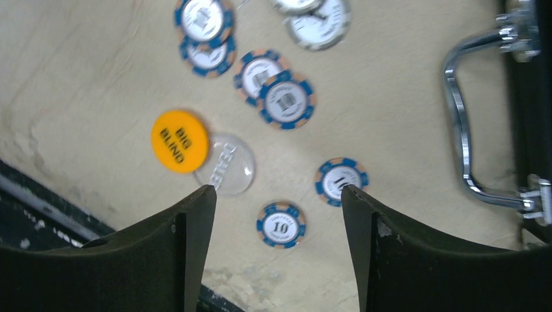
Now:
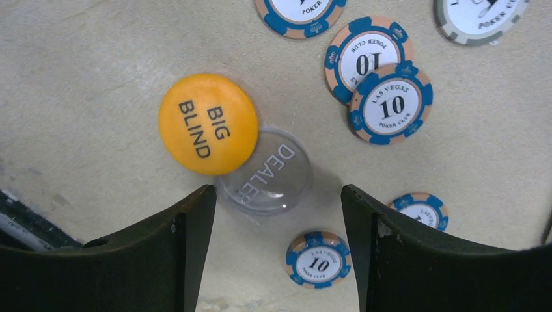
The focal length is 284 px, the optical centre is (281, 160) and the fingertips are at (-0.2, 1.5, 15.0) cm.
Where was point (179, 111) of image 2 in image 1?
[161, 136]
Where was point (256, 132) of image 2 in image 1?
[206, 139]
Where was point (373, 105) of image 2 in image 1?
[273, 103]
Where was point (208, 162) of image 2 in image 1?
[184, 165]
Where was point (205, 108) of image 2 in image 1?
[174, 131]
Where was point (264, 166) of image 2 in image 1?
[219, 160]
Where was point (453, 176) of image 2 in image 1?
[357, 140]
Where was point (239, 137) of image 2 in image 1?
[196, 144]
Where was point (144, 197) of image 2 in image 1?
[157, 199]
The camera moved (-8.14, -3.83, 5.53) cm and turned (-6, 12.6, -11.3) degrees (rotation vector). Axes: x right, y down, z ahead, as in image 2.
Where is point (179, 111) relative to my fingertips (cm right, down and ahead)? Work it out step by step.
In image 1: (161, 136)
Lens distortion: small
Corrected for the turn = (161, 136) rotated by (6, -12.6, 11.3) degrees = (87, 67)
Parallax in x = 87 − 179 = -92 px
Pixels from centre = 87 − 281 = -194 px
Depth = (focal length × move right − pixels from centre × move ahead) ÷ parallax = (284 × (-8.14) − (-194) × 5.53) ÷ (-92) = (-2311.76 − (-1072.82)) ÷ (-92) = -1238.94 ÷ (-92) = 13.5 cm
Right of the camera = (x − centre x) × depth ÷ focal length = (179 − 281) × 13.5 ÷ 284 = -4.8 cm
Down from the camera = (y − centre y) × depth ÷ focal length = (111 − 160) × 13.5 ÷ 284 = -2.3 cm
From the fingertips = (right, down, depth) − fingertips = (-4.8, -2.3, 13.5) − (-0.2, 1.5, 15.0) = (-4.6, -3.8, -1.5) cm
Would the fingertips close on that exact spot? no
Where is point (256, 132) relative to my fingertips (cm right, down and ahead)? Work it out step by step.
In image 1: (206, 139)
Lens distortion: small
Corrected for the turn = (206, 139) rotated by (6, -12.6, 11.3) degrees = (142, 83)
Parallax in x = 142 − 256 = -114 px
Pixels from centre = 142 − 281 = -139 px
Depth = (focal length × move right − pixels from centre × move ahead) ÷ parallax = (284 × (-8.14) − (-139) × 5.53) ÷ (-114) = (-2311.76 − (-768.67)) ÷ (-114) = -1543.09 ÷ (-114) = 13.5 cm
Right of the camera = (x − centre x) × depth ÷ focal length = (256 − 281) × 13.5 ÷ 284 = -1.2 cm
Down from the camera = (y − centre y) × depth ÷ focal length = (132 − 160) × 13.5 ÷ 284 = -1.3 cm
From the fingertips = (right, down, depth) − fingertips = (-1.2, -1.3, 13.5) − (-0.2, 1.5, 15.0) = (-1.0, -2.8, -1.5) cm
Would the fingertips close on that exact spot? no
